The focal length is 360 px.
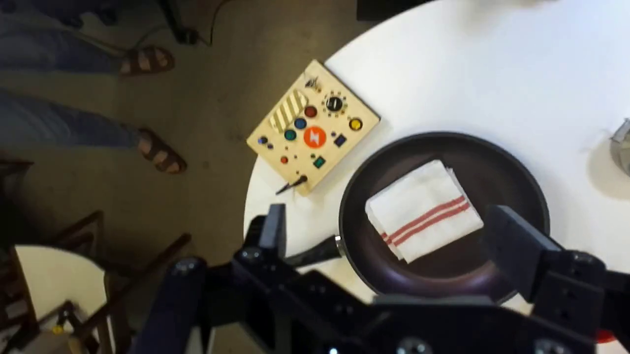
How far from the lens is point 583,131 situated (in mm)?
544

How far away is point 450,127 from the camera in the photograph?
59.6cm

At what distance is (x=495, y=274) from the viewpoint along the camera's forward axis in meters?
0.61

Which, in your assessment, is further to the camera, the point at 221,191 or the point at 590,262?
the point at 221,191

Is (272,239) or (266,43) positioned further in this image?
(266,43)

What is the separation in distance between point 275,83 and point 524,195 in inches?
50.35

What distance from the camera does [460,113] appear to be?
1.925 feet

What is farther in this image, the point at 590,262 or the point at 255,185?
the point at 255,185

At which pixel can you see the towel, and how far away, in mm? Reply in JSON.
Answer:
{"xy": [423, 211], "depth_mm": 601}

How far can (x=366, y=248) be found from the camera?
2.148ft

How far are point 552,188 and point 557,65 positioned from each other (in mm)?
187

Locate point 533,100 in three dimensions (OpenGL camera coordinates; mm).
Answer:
(332, 120, -553)

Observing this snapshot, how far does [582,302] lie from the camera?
8.9 centimetres

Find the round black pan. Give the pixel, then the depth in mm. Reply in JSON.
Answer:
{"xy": [507, 181], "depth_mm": 575}

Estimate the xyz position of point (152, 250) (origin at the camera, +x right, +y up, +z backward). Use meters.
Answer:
(-0.937, -0.410, -2.067)

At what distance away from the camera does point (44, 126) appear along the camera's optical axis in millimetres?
1253

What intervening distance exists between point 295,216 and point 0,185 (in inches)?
92.10

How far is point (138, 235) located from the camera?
2.07 metres

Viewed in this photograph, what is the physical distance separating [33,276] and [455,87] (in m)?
1.66
